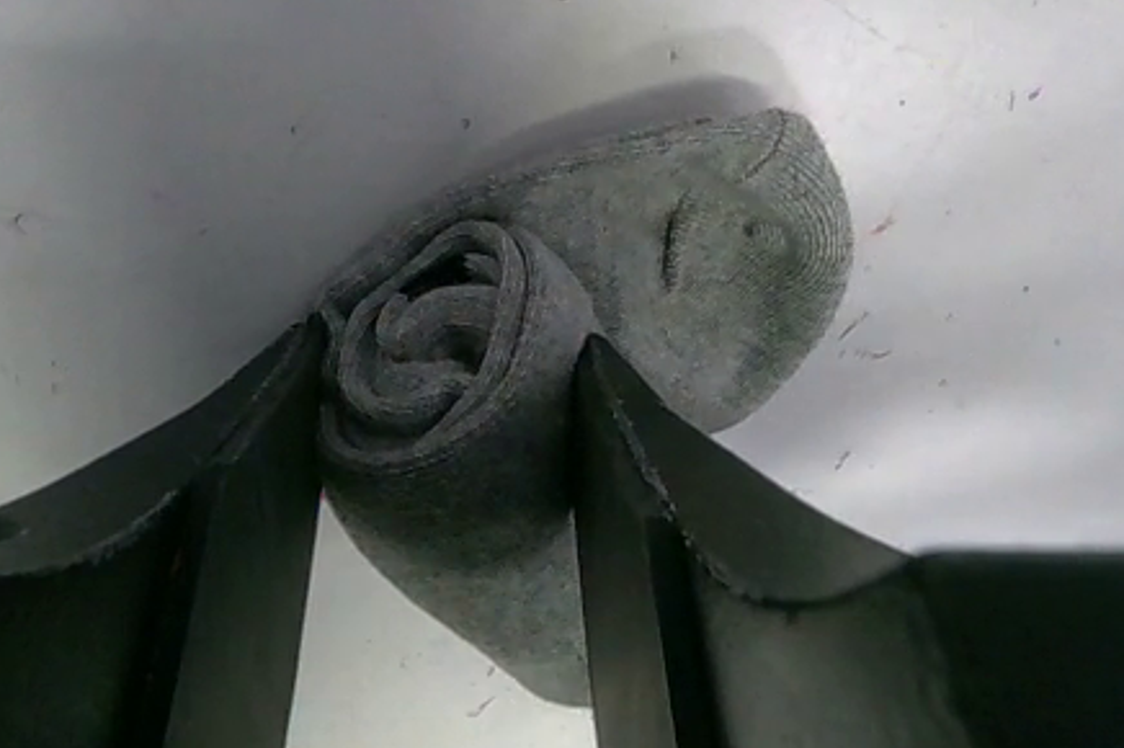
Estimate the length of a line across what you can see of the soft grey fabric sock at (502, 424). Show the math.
Physical span ≈ 8.4 cm
Endpoints: (397, 587), (699, 122)
Apparent span = sqrt((699 - 397)^2 + (587 - 122)^2) = 554 px
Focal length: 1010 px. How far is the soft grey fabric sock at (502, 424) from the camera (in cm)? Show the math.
Distance from the camera = focal length * physical span / apparent span = 1010 * 8.4 / 554 = 15.3 cm
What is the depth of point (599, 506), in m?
0.105
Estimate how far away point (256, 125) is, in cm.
12.8
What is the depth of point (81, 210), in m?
0.123
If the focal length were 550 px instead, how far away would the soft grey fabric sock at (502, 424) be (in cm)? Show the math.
Distance from the camera = focal length * physical span / apparent span = 550 * 8.4 / 554 = 8.3 cm
